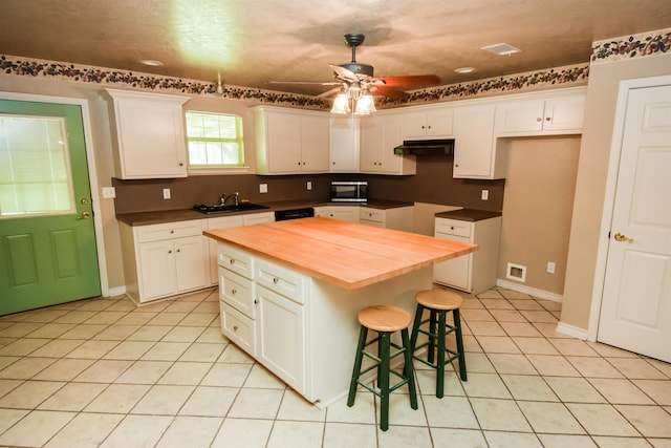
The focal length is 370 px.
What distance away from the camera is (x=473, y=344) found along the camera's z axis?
118 inches

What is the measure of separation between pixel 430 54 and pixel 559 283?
2.72 meters

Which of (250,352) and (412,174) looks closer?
(250,352)

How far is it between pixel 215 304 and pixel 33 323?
5.25 ft

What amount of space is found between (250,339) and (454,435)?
1472 millimetres

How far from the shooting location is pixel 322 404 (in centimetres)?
223

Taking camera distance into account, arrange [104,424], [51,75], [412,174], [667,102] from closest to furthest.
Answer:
[104,424], [667,102], [51,75], [412,174]

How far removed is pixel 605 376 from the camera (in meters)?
2.58

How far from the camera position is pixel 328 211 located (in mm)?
4984

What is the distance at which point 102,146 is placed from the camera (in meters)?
3.81

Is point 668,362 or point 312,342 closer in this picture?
point 312,342

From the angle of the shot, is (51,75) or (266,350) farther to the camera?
(51,75)

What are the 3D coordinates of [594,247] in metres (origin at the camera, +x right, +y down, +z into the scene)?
(2.11, 0.19, 2.97)

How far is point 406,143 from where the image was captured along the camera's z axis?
472 centimetres

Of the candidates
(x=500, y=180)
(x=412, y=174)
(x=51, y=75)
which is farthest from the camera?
(x=412, y=174)

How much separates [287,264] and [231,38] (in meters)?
1.78

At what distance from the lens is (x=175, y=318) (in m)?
3.49

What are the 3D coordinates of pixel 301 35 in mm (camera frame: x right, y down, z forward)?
(-243, -1346, 2611)

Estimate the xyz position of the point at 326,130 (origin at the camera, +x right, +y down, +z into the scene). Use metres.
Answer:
(-0.13, -1.34, 5.24)

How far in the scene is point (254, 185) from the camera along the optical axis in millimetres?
4941

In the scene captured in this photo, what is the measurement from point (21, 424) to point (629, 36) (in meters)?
4.68

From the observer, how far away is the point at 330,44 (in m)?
2.82

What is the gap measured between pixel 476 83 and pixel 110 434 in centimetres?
462
